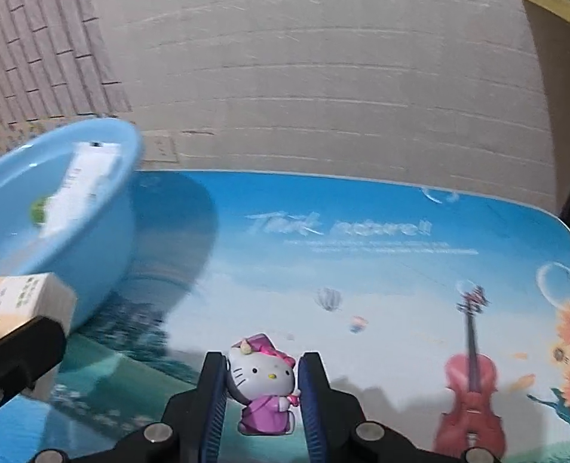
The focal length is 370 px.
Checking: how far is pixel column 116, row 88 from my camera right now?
About 84.6 cm.

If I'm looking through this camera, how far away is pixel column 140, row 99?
Around 85.2 cm.

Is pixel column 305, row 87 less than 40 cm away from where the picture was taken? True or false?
False

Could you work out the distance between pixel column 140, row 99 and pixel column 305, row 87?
It's about 43.5 cm.

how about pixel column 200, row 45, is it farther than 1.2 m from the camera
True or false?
False

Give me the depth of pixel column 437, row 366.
Approximately 20.0 cm.

